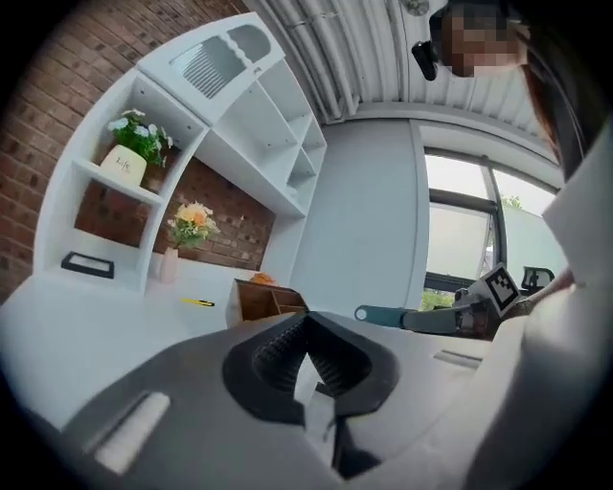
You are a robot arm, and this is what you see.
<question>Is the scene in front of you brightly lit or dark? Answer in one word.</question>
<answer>Bright</answer>
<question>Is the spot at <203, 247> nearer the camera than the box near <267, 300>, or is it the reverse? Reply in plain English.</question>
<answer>Out of the spot at <203, 247> and the box near <267, 300>, closest to the camera is the box near <267, 300>.</answer>
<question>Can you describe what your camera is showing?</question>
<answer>A fisheye view over dark gripper fingers shows a white desk and shelving unit with flowers against a brick wall, with a person holding another gripper-like device by a window on the right.</answer>
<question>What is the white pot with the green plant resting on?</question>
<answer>A white shelf</answer>
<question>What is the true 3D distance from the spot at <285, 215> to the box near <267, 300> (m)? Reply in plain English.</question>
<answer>The actual distance between the spot at <285, 215> and the box near <267, 300> is close to 0.709 m.</answer>
